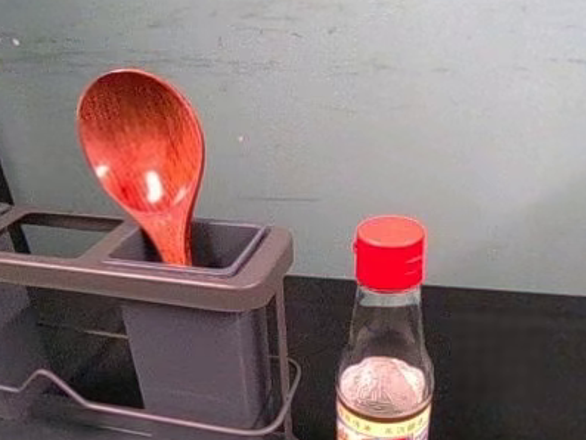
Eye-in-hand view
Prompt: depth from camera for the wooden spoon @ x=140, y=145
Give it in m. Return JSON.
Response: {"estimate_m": 0.282}

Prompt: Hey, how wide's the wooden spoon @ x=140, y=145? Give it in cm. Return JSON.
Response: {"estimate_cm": 7.3}

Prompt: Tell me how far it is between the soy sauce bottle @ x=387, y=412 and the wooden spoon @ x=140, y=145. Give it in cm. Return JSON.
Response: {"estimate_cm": 17.4}

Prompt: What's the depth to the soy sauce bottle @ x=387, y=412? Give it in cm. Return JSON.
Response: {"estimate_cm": 27.5}

